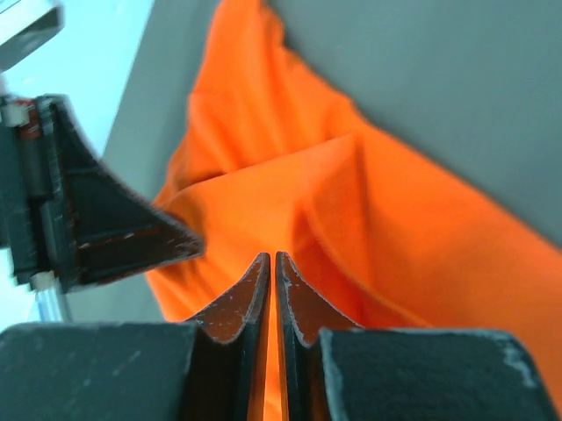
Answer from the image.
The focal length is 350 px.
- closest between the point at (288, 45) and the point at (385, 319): point at (385, 319)
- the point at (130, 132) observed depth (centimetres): 34.4
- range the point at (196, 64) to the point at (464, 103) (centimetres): 20.5
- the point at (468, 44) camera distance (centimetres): 13.6
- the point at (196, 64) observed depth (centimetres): 26.7
